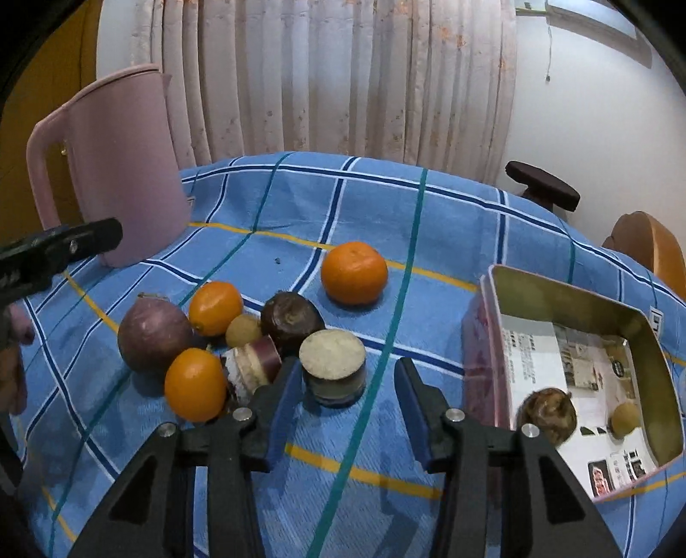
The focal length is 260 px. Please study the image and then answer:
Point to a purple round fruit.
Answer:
[152, 336]

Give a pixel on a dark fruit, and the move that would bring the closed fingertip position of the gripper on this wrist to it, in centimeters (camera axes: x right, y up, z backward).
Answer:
[292, 319], offset (-3.2, 2.3, -1.9)

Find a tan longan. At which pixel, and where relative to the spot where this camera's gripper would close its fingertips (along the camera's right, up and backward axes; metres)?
[242,330], offset (-0.061, 0.016, -0.016)

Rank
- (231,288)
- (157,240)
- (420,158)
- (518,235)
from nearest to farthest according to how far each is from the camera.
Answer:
(231,288) < (518,235) < (157,240) < (420,158)

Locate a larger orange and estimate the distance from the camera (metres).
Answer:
(354,272), 0.172 metres

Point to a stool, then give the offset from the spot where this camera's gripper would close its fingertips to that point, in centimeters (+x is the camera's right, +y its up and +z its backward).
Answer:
(543, 191), offset (133.3, 74.0, -117.5)

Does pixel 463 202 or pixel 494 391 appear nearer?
pixel 494 391

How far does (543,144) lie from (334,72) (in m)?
1.890

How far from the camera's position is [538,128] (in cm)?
141.3

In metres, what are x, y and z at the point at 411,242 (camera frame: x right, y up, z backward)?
(0.057, 0.046, -0.218)

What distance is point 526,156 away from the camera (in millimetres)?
1641

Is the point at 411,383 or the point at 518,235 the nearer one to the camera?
the point at 411,383

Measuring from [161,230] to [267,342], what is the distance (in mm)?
220

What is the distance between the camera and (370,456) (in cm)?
11.3

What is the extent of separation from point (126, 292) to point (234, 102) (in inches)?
30.66

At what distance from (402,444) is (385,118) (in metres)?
1.254

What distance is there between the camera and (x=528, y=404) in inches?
4.54

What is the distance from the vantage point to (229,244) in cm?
23.8

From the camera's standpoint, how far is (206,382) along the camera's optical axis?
111mm

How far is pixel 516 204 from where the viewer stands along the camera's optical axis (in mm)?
200

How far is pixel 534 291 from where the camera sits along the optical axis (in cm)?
15.6

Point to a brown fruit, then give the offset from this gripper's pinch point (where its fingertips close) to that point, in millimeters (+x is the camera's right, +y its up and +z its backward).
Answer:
(549, 415), offset (111, -29, 28)

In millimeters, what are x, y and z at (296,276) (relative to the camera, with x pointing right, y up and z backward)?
(-40, 16, -211)
